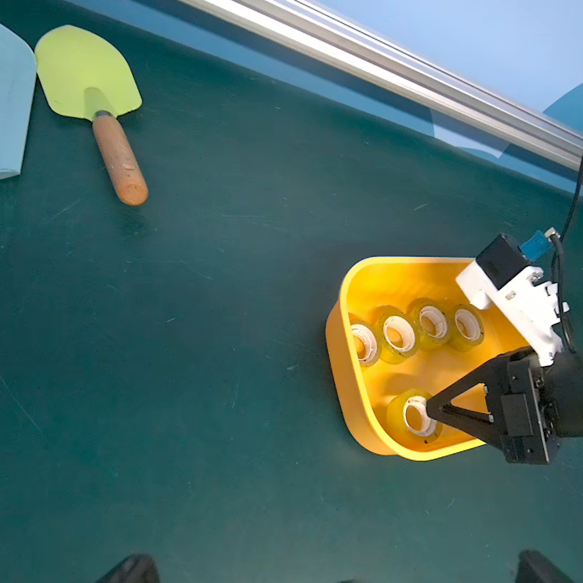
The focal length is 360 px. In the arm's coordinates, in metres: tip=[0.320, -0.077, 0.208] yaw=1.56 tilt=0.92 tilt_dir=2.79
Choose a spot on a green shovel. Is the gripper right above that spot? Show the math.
Green shovel: pixel (87, 72)
Where the gripper would land: (228, 518)
Error right in the picture ≈ -0.155 m
Error up in the picture ≈ 0.333 m
Picture right, in the arm's axes = (cos(yaw), sin(yaw)) = (cos(1.56), sin(1.56)) = (0.011, 1.000)
Picture up, in the arm's axes = (-sin(yaw), cos(yaw)) = (-1.000, 0.011)
Move = error right × picture right + error up × picture up = -0.155 × (0.011, 1.000) + 0.333 × (-1.000, 0.011) = (-0.335, -0.151) m
Goal = tip + move = (0.320, -0.077) + (-0.335, -0.151) = (-0.015, -0.228) m
Distance to move = √((-0.335)² + (-0.151)²) = 0.367 m
Lined up (within 0.02 m)? 0.367 ≥ 0.02, so no
